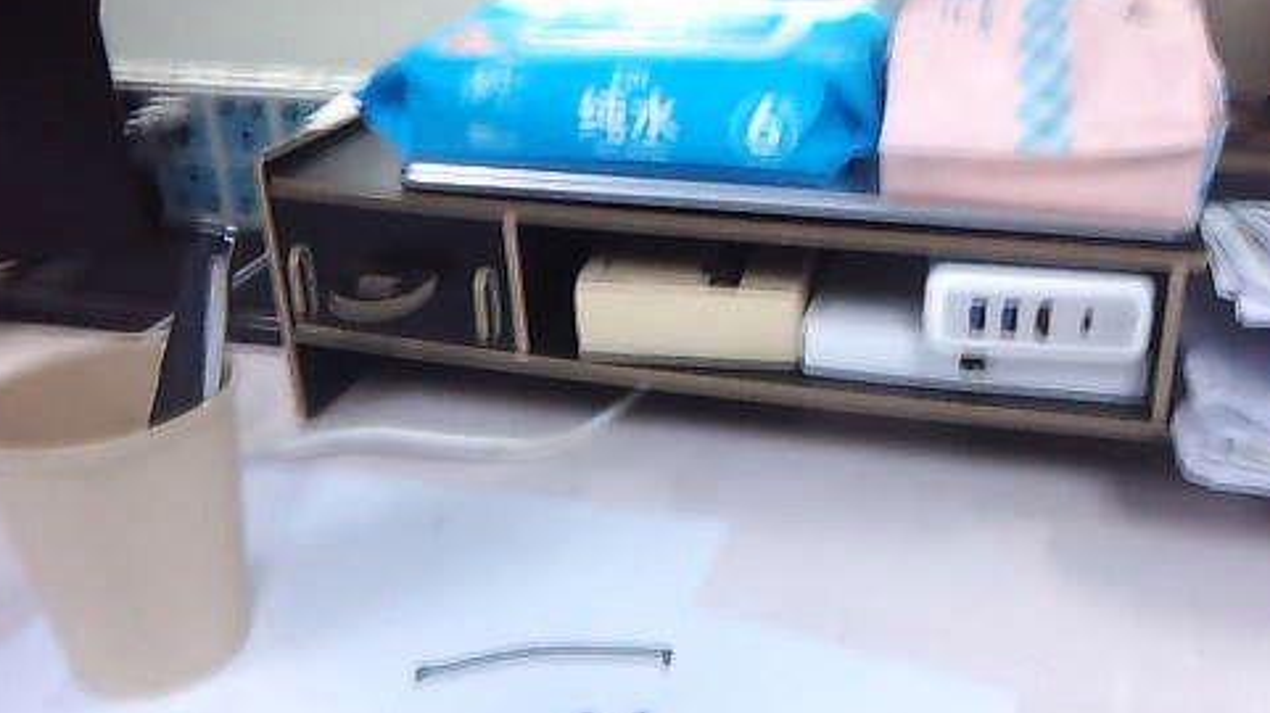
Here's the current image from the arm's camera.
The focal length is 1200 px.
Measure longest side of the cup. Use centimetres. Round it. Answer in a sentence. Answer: I'd put the cup at 11 centimetres.
